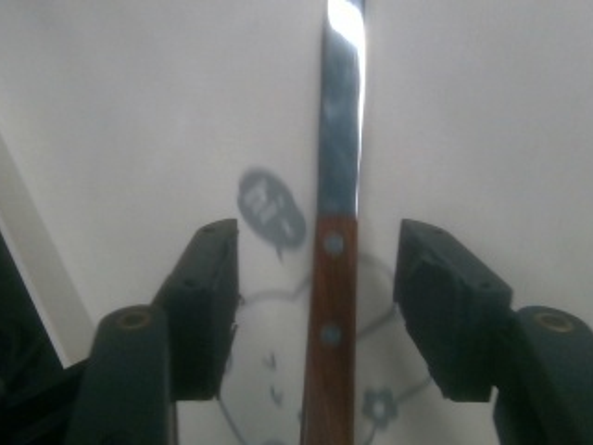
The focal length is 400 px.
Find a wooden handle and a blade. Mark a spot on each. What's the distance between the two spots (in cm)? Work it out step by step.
Wooden handle: at (328, 386), depth ≈ 10.9 cm
Blade: at (340, 95), depth ≈ 14.4 cm
Gap across the image ≈ 9.0 cm
Depth gap = 14.4 - 10.9 = 3.5 cm
Straight-line distance = √(gap across the image² + depth gap²) = √(9.0² + 3.5²) = 9.7 cm
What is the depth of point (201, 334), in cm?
7.4
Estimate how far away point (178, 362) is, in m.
0.074
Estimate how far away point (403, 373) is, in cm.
12.8
